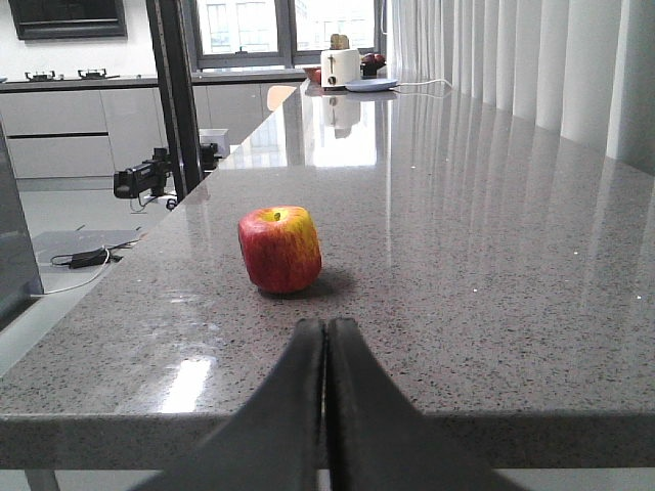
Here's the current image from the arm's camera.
straight-line distance the toaster to the apple: 195 cm.
the apple width estimate: 6 cm.
far object the toaster vs the apple: The toaster.
